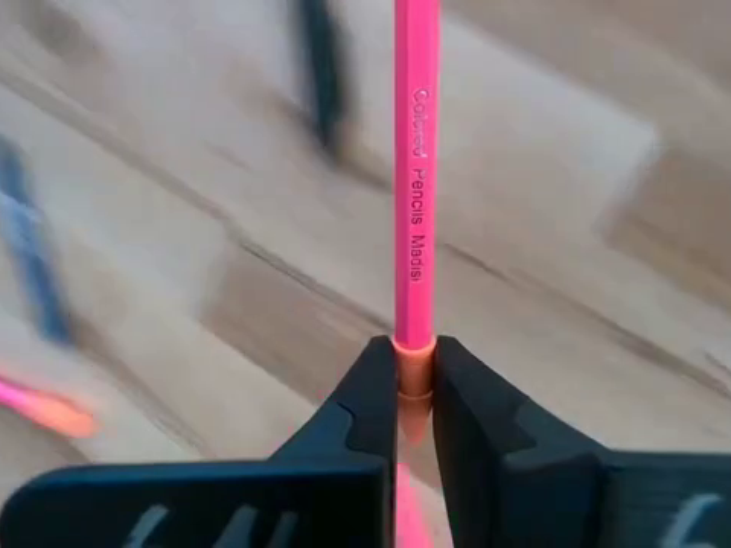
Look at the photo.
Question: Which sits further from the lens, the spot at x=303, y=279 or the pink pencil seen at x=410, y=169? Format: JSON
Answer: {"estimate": "spot at x=303, y=279"}

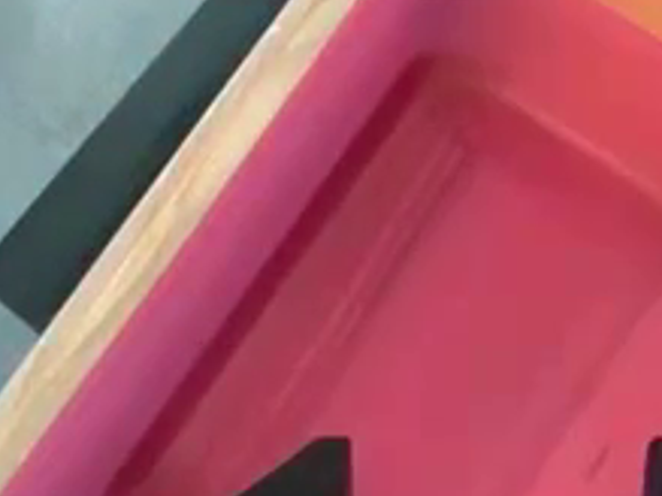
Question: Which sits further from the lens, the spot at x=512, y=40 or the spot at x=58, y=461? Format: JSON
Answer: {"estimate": "spot at x=512, y=40"}

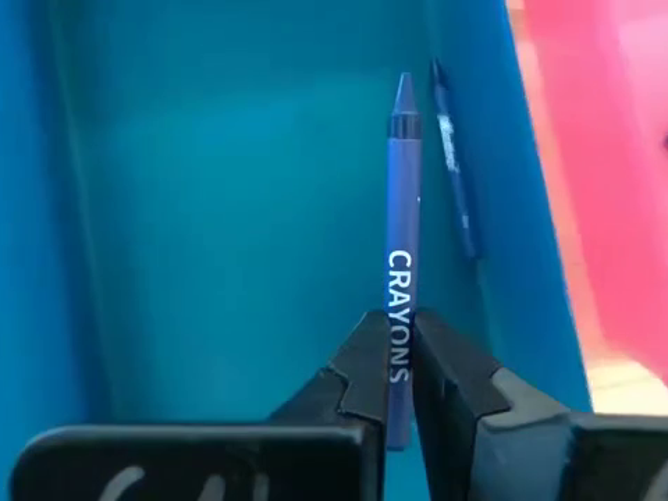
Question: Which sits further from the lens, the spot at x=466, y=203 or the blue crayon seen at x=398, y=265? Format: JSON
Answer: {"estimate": "spot at x=466, y=203"}

